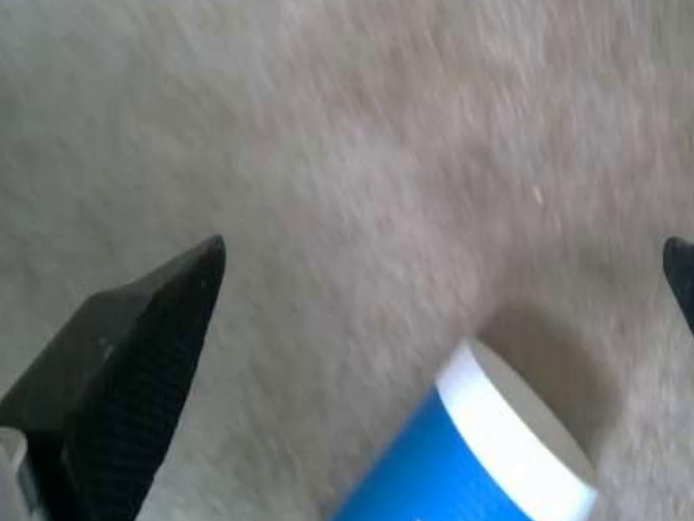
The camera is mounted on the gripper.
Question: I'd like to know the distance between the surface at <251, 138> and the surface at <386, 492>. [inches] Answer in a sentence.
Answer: The direct distance between the surface at <251, 138> and the surface at <386, 492> works out to 4.9 in.

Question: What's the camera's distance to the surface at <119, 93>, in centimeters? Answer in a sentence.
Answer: The camera is separated from the surface at <119, 93> by 24.6 cm.

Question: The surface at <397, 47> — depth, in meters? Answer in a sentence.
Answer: The distance between the lens and the surface at <397, 47> is 0.197 m.

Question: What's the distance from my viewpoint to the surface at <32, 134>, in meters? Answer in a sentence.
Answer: The distance between the lens and the surface at <32, 134> is 0.268 m.

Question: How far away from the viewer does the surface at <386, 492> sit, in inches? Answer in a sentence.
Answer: The surface at <386, 492> sits 7.9 in from the camera.

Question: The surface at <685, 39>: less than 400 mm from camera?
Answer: yep

